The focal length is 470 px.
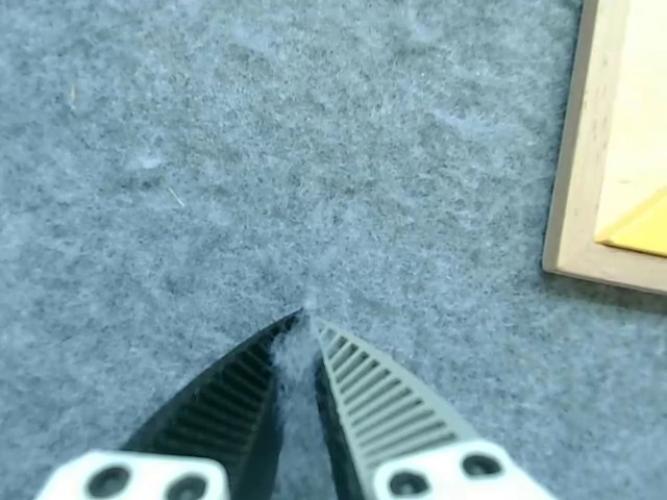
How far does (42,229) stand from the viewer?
0.417 feet

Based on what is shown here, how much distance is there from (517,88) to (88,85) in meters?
0.118

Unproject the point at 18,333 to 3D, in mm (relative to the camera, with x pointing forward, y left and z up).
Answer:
(125, 83, -22)

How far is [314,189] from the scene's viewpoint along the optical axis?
127 mm

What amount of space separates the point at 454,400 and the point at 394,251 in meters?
0.042

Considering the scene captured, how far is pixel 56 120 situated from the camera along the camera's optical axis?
12.9 cm

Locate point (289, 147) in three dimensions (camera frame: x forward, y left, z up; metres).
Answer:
(0.127, 0.012, 0.027)

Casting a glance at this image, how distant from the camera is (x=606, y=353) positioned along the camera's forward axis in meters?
0.125

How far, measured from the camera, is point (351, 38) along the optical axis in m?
0.129

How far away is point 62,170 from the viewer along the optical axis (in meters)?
0.128

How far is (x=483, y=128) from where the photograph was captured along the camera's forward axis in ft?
0.421

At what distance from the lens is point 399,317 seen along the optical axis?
0.411 ft

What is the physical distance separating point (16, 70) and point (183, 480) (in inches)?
4.80

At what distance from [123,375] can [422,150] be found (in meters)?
0.100

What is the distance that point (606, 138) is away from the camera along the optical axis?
0.413 ft

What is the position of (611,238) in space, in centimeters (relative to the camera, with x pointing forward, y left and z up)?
(12.2, -7.2, 0.3)

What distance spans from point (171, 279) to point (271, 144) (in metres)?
0.045

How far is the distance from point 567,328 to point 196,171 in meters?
0.108
